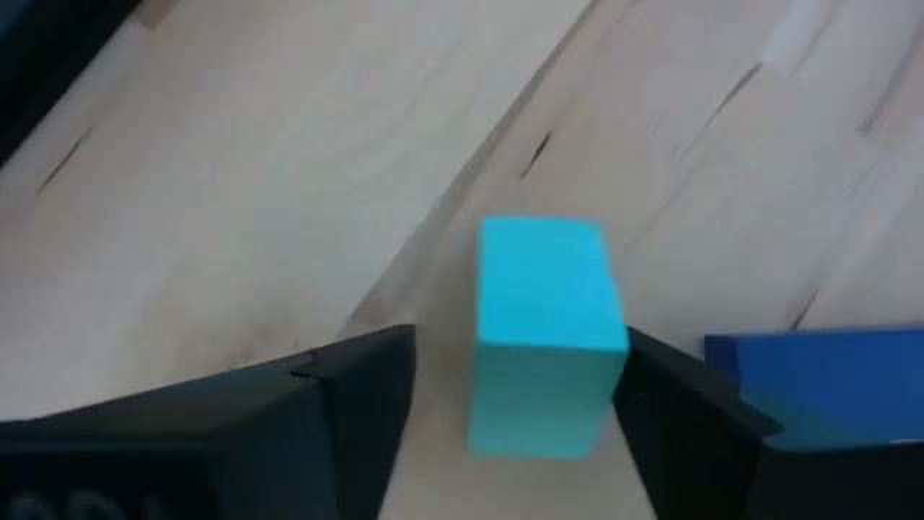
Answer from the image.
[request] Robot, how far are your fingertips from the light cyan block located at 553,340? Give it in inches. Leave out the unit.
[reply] 1.0
